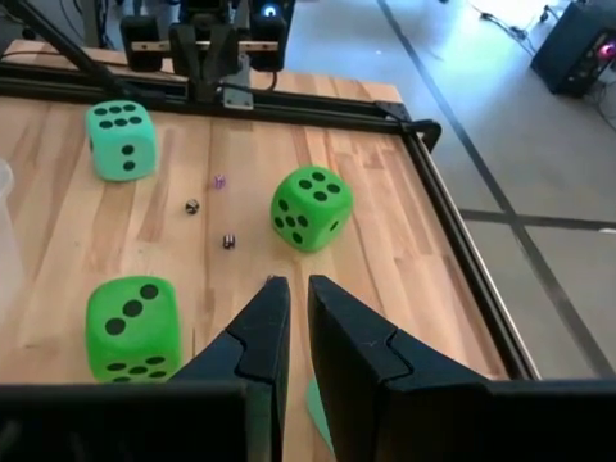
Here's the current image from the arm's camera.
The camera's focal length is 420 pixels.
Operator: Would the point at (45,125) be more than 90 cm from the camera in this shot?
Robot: no
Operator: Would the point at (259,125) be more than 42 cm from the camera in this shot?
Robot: yes
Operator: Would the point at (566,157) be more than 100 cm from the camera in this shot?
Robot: yes
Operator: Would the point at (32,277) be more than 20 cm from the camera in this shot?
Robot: yes
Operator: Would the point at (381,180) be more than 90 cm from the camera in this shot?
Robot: no
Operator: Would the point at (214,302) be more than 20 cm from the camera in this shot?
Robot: yes
